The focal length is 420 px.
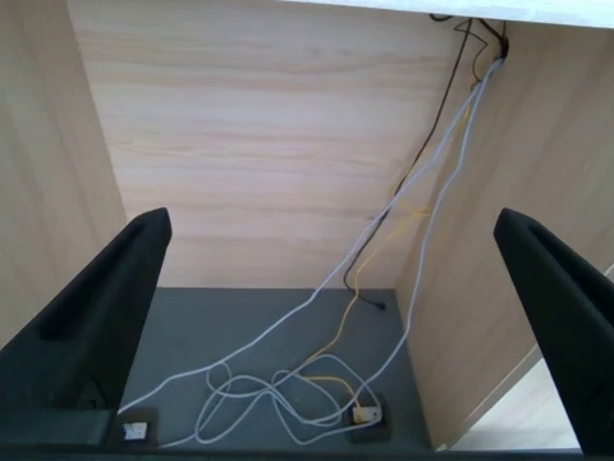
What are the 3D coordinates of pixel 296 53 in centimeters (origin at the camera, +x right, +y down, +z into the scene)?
(-1.8, -30.3, 76.5)

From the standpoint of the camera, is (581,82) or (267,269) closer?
(581,82)

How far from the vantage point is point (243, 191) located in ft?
3.151

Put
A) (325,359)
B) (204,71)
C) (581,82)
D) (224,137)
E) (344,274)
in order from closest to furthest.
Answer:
(581,82) → (204,71) → (224,137) → (325,359) → (344,274)

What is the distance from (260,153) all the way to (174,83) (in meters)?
0.207

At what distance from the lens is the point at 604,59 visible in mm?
543

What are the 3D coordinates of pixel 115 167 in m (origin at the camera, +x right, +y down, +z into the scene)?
(-0.388, -0.126, 0.893)

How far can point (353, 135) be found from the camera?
88.1 centimetres

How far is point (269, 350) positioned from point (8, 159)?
70.6 centimetres

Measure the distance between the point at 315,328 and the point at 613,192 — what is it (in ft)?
2.449

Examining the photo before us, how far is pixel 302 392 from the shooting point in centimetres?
101.0

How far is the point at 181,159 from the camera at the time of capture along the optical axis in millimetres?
894

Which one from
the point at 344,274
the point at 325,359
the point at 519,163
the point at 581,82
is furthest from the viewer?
the point at 344,274

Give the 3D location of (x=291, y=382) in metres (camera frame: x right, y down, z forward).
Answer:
(-0.037, 0.362, 1.022)

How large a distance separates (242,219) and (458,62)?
0.550 metres

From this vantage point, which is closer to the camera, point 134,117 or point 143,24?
point 143,24

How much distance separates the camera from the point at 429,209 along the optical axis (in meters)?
1.017

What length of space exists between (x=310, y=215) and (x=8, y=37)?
25.18 inches

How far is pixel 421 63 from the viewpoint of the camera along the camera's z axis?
2.587 feet

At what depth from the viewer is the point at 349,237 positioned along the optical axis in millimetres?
1078

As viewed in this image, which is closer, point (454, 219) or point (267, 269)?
point (454, 219)

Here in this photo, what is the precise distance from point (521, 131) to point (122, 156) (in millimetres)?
729

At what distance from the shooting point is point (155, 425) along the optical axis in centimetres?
93.9
